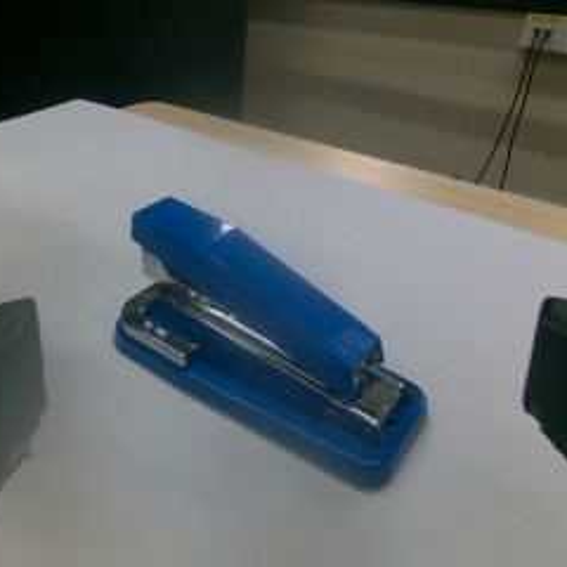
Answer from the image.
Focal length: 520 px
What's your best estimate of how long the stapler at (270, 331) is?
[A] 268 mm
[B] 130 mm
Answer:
B
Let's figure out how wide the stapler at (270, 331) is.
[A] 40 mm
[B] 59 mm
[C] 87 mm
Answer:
B
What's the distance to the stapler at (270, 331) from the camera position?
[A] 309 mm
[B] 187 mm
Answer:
B
